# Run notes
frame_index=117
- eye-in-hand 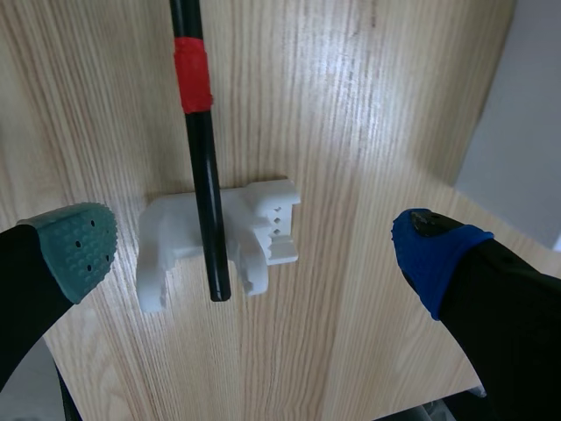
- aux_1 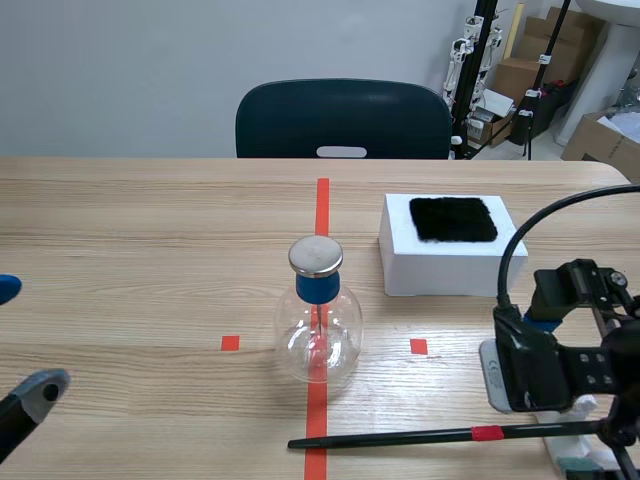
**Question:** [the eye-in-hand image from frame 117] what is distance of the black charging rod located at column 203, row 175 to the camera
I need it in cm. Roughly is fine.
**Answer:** About 15 cm.

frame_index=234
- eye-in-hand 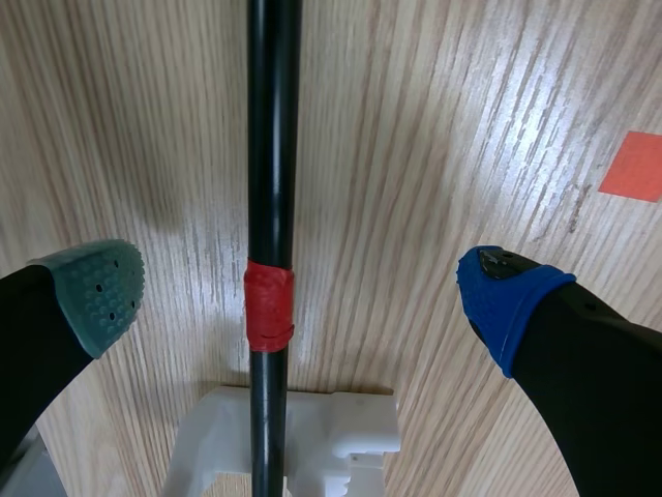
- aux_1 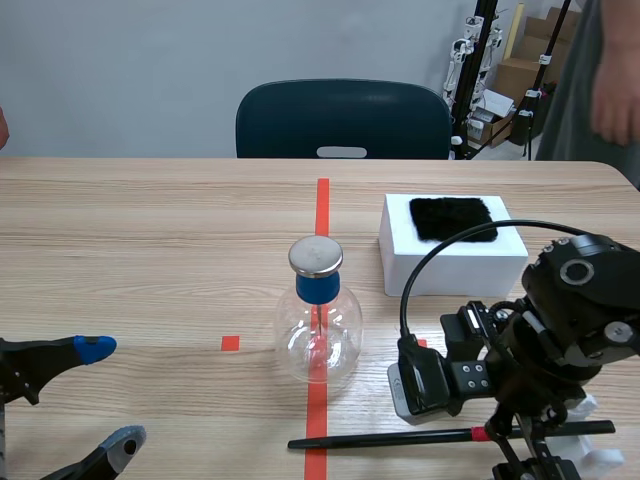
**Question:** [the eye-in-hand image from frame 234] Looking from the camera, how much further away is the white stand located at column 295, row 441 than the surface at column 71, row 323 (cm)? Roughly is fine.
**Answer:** About 6 cm.

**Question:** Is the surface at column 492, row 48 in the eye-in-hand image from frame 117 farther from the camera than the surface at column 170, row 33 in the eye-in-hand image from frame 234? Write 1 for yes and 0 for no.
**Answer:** 1

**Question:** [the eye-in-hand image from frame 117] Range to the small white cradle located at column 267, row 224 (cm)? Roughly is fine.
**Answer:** About 18 cm.

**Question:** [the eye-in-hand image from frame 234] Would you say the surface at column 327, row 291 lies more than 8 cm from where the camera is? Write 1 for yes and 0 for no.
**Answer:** 1

